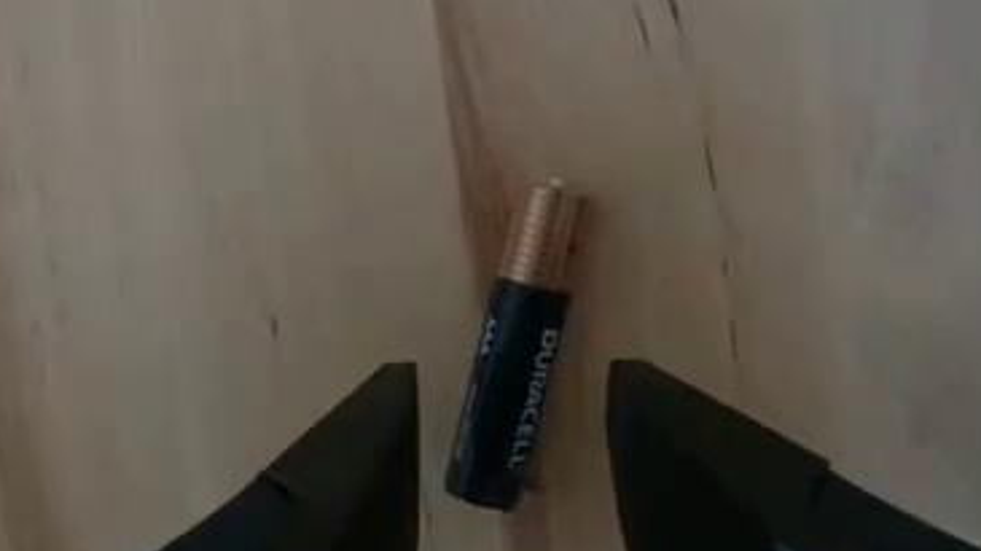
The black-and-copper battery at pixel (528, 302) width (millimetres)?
10 millimetres

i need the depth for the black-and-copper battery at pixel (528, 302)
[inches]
4.6 inches

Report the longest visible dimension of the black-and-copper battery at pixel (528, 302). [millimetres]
45 millimetres

